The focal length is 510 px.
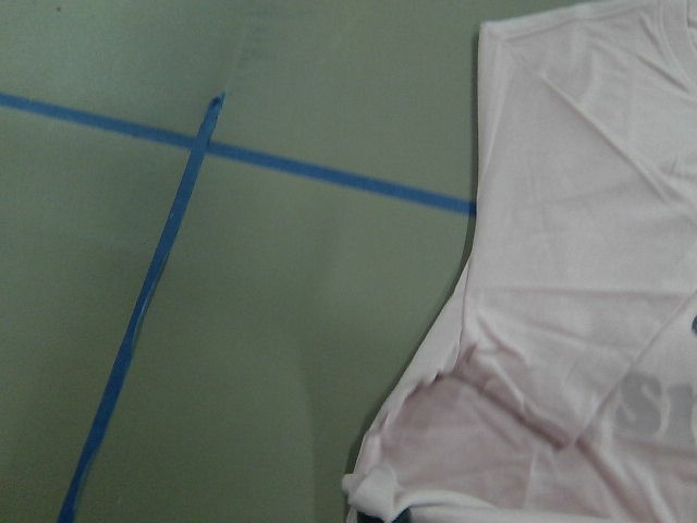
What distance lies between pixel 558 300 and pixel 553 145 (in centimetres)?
10.7

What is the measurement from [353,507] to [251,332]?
4.71 inches

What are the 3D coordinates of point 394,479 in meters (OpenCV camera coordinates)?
(0.027, 0.125, 0.295)

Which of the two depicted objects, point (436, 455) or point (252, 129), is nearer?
point (436, 455)

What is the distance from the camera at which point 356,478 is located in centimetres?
29.6

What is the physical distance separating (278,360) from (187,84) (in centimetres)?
20.9

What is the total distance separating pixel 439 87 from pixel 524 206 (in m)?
0.104

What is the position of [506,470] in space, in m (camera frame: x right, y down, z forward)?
(0.092, 0.120, 0.296)

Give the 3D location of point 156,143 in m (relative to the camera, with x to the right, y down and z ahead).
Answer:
(-0.135, -0.085, 0.355)

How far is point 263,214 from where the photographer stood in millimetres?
339

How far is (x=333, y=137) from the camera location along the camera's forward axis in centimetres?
35.1

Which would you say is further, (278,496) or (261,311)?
(261,311)

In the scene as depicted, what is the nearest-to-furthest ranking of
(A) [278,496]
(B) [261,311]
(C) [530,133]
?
1. (A) [278,496]
2. (B) [261,311]
3. (C) [530,133]

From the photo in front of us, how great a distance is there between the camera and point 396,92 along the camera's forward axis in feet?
1.176

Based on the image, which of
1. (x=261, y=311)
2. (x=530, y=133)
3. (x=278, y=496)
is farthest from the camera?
(x=530, y=133)

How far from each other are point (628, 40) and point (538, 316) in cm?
21.4

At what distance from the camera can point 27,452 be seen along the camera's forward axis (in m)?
0.306

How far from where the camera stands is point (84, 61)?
1.223 ft

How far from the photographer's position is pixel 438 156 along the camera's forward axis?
1.133 ft

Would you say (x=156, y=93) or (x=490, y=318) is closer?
(x=490, y=318)

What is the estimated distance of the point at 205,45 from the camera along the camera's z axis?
1.223 feet

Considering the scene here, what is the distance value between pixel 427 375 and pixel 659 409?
13.9cm

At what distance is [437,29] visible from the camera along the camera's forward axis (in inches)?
14.55
